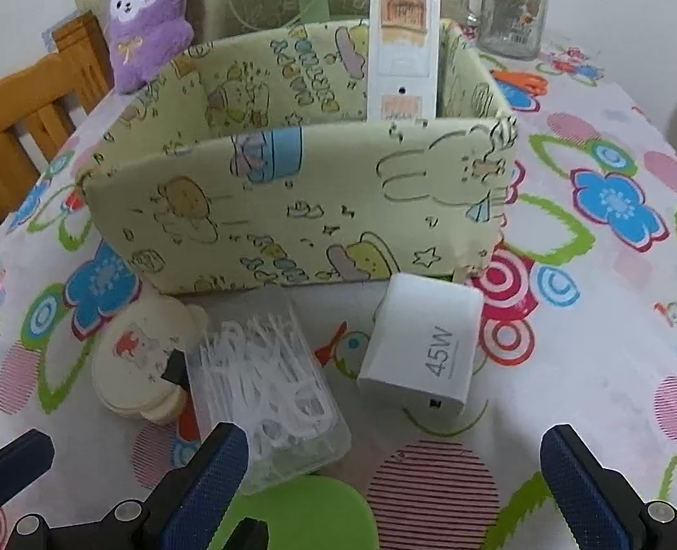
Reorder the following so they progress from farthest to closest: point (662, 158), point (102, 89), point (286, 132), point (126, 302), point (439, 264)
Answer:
point (102, 89) > point (662, 158) > point (126, 302) > point (439, 264) > point (286, 132)

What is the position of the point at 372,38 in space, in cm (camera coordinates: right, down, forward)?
(1.6, -14.8, 21.5)

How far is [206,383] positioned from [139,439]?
5.6 cm

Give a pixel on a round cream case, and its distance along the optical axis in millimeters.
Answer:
(138, 363), 195 millimeters

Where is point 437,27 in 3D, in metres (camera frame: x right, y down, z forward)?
(0.055, -0.156, 0.207)

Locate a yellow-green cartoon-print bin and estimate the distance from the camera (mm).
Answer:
(300, 201), 161 mm

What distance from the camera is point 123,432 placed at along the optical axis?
181mm

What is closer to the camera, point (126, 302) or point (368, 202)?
point (368, 202)

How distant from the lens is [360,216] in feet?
0.55

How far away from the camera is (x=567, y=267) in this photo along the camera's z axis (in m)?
0.20

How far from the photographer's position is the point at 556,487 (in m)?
0.08

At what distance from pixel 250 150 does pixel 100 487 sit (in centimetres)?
18.5

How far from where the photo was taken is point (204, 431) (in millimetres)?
154

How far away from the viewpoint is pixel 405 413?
169 millimetres

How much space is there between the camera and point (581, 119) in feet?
0.99

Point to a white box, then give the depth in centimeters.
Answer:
[403,53], 21.6 centimeters

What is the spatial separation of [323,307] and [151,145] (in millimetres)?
142

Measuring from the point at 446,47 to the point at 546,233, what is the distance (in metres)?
0.14

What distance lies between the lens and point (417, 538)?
135mm

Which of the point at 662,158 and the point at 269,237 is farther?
the point at 662,158
